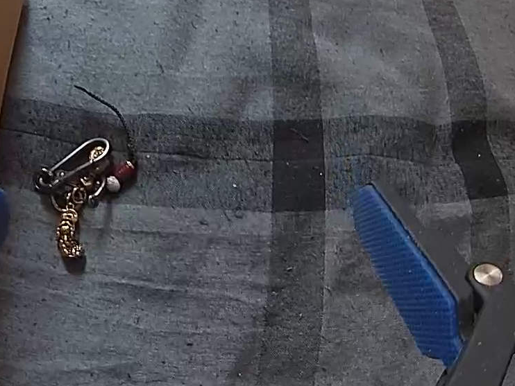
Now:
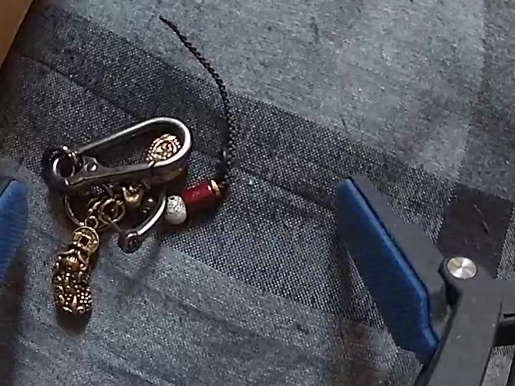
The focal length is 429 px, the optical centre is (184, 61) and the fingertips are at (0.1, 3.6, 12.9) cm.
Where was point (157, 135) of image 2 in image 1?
[91, 148]
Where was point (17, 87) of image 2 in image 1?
[7, 147]
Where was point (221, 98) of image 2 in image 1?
[119, 119]
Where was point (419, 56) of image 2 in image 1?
[226, 60]
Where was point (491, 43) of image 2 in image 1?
[275, 35]
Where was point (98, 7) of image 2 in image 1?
[39, 91]
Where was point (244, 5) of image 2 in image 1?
[119, 67]
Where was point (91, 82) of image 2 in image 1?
[47, 132]
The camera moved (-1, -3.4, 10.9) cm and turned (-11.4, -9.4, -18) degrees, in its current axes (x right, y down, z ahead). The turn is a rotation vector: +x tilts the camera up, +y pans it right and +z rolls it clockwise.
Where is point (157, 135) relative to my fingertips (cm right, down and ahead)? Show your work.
Same point in image 1: (91, 148)
Lens distortion: small
Corrected for the turn = (91, 148) rotated by (11.4, 9.4, 18) degrees = (154, 41)
Disparity in y = 41 − 135 = -94 px
Pixels from centre = 41 − 61 = -20 px
Depth = (focal length × move down − pixels from centre × move ahead) / disparity = (429 × (-3.4) − (-20) × 10.9) / (-94) = (-1458.6 − (-218)) / (-94) = -1240.6 / (-94) = 13.2 cm
Right of the camera = (x − centre x) × depth / focal length = (157 − 184) × 13.2 / 429 = -0.8 cm
Down from the camera = (y − centre y) × depth / focal length = (135 − 61) × 13.2 / 429 = 2.3 cm
From the fingertips = (right, down, depth) − fingertips = (-0.8, 2.3, 13.2) − (0.1, 3.6, 12.9) = (-0.9, -1.3, 0.3) cm
Would closing now pinch that exact spot? maybe
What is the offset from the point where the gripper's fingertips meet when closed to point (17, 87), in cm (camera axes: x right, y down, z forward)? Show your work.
Same point in image 1: (7, 147)
Lens distortion: significant, but it mostly cancels in the depth
Corrected for the turn = (7, 147) rotated by (11.4, 9.4, 18) degrees = (81, 15)
Disparity in y = 15 − 87 = -72 px
Pixels from centre = 15 − 61 = -46 px
Depth = (focal length × move down − pixels from centre × move ahead) / disparity = (429 × (-3.4) − (-46) × 10.9) / (-72) = (-1458.6 − (-501.4)) / (-72) = -957.2 / (-72) = 13.3 cm
Right of the camera ≈ -5.5 cm
Down from the camera ≈ 0.9 cm
From the fingertips = (right, down, depth) − fingertips = (-5.5, 0.9, 13.3) − (0.1, 3.6, 12.9) = (-5.6, -2.7, 0.4) cm
Would closing now pinch that exact spot? no
